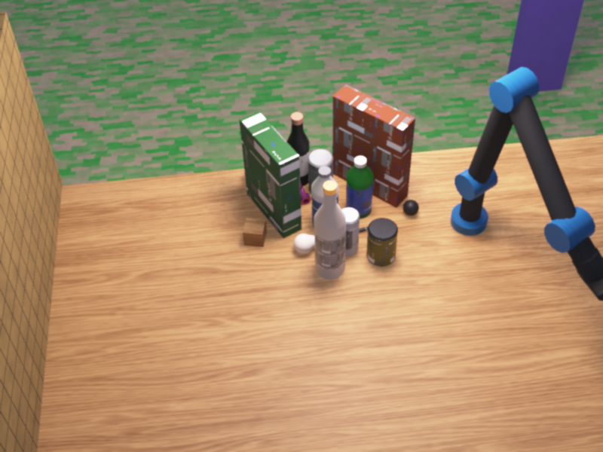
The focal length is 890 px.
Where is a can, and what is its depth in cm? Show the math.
Pixel: (381, 242)
Edge pixels: (380, 266), (383, 218)
Size in pixels = √((383 - 380)² + (266 - 218)²) = 48 px
Physical size ≈ 12.4 cm
Depth = focal length × physical size / size in pixels = 890 × 12.4 / 48 = 229.9 cm
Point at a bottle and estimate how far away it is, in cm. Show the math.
Pixel: (329, 235)
Edge pixels: (314, 230), (345, 230)
Size in pixels = 345 - 314 = 31 px
Physical size ≈ 7.3 cm
Depth = focal length × physical size / size in pixels = 890 × 7.3 / 31 = 209.6 cm
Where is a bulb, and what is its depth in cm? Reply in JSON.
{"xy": [304, 243], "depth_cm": 223.7}
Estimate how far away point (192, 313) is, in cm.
215.9
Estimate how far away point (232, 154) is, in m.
3.832
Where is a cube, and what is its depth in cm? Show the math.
Pixel: (255, 232)
Edge pixels: (253, 246), (256, 218)
Size in pixels = √((256 - 253)² + (246 - 218)²) = 28 px
Physical size ≈ 7.1 cm
Depth = focal length × physical size / size in pixels = 890 × 7.1 / 28 = 225.7 cm
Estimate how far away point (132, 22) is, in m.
4.463
